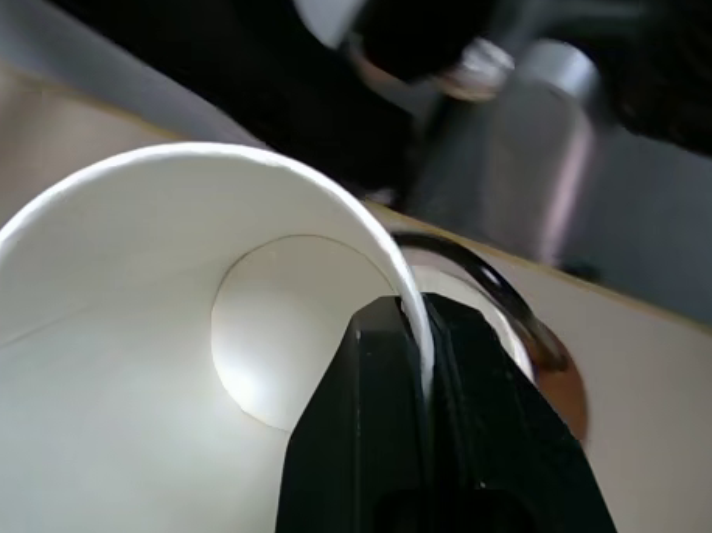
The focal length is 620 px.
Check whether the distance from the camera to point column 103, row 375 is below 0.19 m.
Yes.
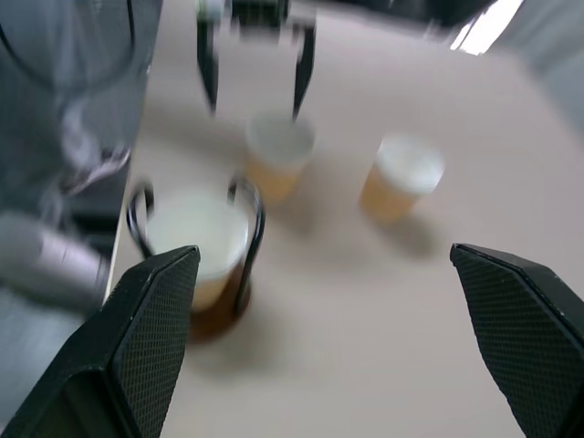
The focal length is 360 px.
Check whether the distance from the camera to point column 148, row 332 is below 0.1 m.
Yes.
